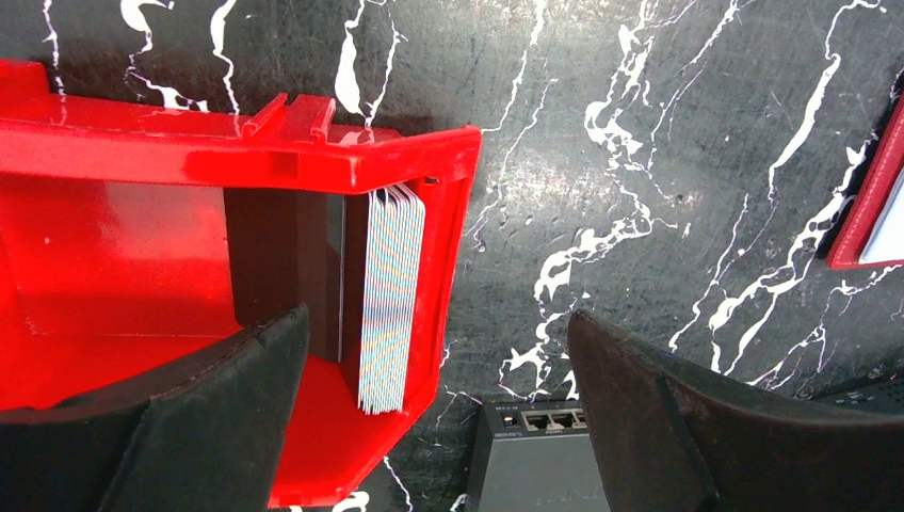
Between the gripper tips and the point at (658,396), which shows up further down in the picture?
The point at (658,396) is further down in the picture.
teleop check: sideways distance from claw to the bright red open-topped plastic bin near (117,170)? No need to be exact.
Estimate: 6 centimeters left.
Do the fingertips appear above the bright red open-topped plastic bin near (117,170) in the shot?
No.
